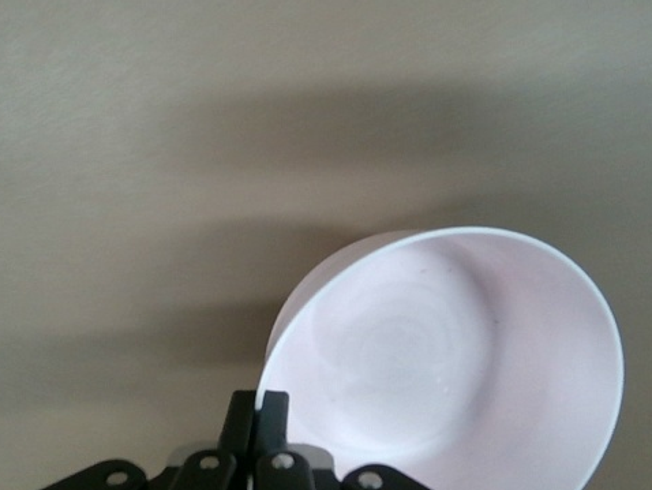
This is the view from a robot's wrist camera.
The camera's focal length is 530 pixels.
Looking at this photo, what's the depth of the pink bowl @ <450, 361>? Answer in centimetres. A rough figure will do.
=> Depth: 20 centimetres.
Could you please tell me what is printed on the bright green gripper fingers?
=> The gripper fingers are black, not green.
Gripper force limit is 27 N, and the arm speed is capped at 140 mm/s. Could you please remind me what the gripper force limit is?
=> The gripper force limit is 27 N.
Distance of pixel <78, 53> from the lens? Answer in centimetres. A rough figure will do.
=> 19 centimetres or so.
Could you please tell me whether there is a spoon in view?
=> No, there is no spoon in view.
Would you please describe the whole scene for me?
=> A black gripper is at the bottom of the view, with its fingers at the rim of a round, pale container. The container is tilted so its inside is visible. Behind it is a plain beige surface with soft, dark shadows across it.
